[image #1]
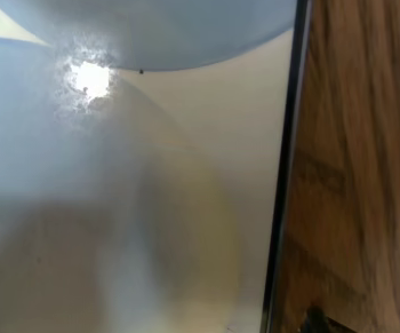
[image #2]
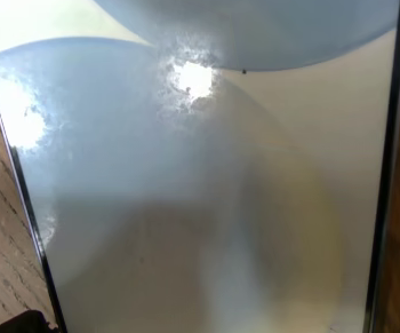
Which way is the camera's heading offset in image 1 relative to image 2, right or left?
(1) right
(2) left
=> 1
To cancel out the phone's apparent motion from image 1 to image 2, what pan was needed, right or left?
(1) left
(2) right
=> 2
